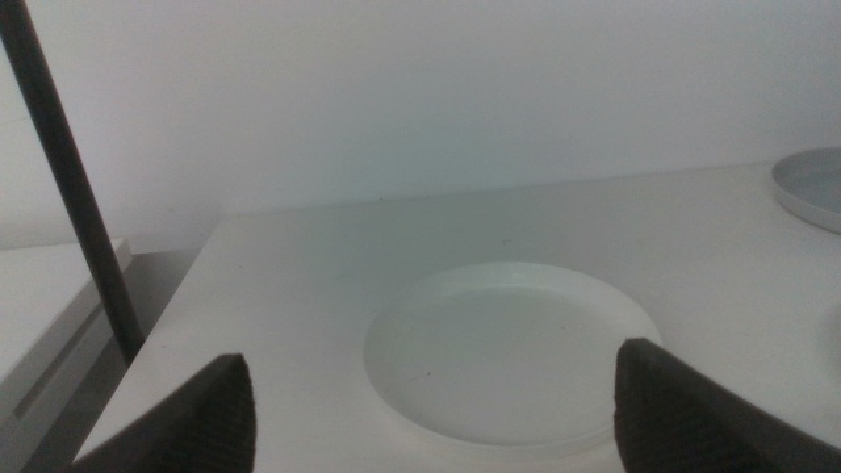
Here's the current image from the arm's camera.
distance, fingertips to the dark thin pole at column 21, row 45: 15 in
